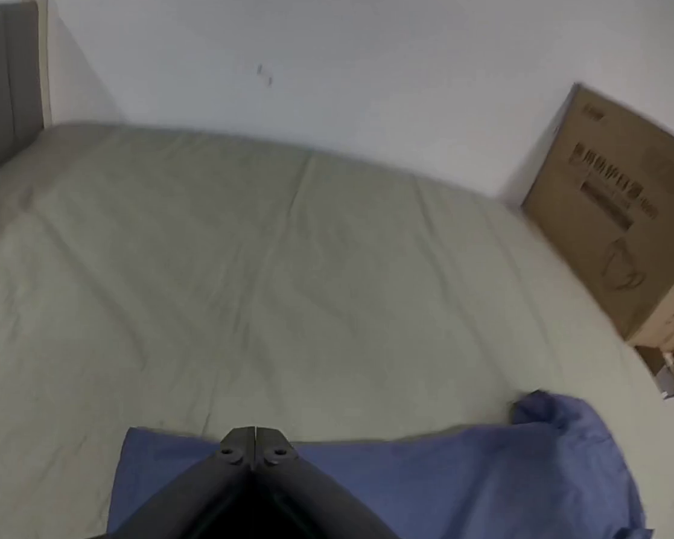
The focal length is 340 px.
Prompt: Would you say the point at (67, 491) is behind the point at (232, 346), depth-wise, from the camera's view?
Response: No.

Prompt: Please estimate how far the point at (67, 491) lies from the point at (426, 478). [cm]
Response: 29.5 cm.

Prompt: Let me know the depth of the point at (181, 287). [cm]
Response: 34.7 cm.

